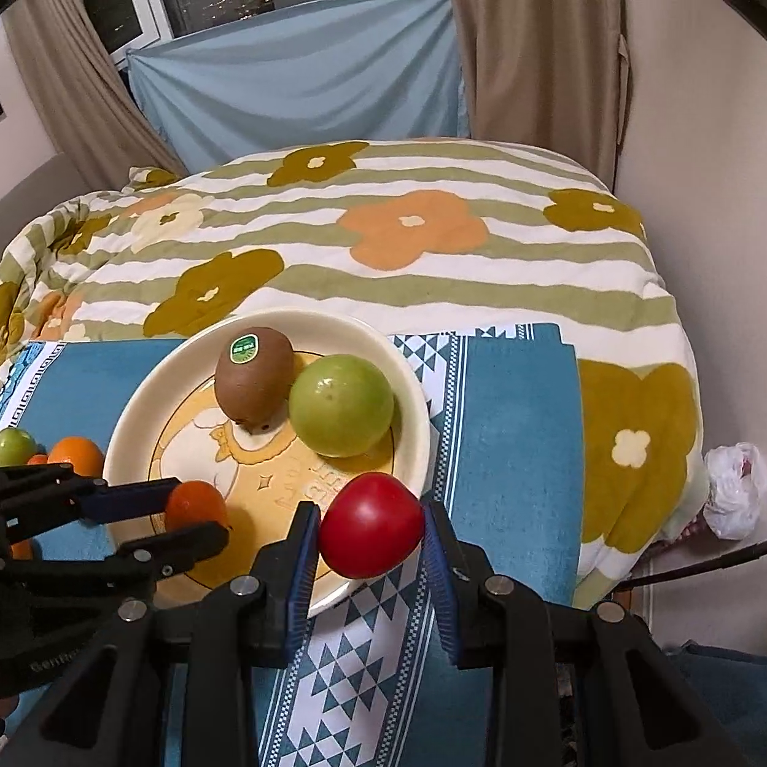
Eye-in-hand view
how wide is the red tomato at [371, 533], more than 20 mm?
Yes
How far away does the flowered striped blanket at [429, 246] sit from the point where this was shot in mm?
606 mm, roughly.
Say which is more distant from the camera: the red tomato at [371, 533] or the kiwi at [254, 381].
The kiwi sits farther back.
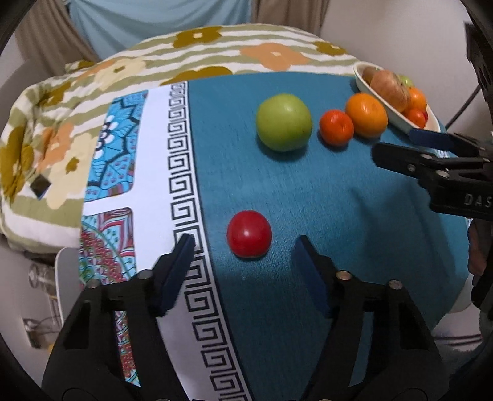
how wide is the small red fruit at [249, 233], more than 14 mm?
Yes
How far away does the small red fruit at [249, 233] sit from the point where this was shot in mm?
118 mm, roughly.
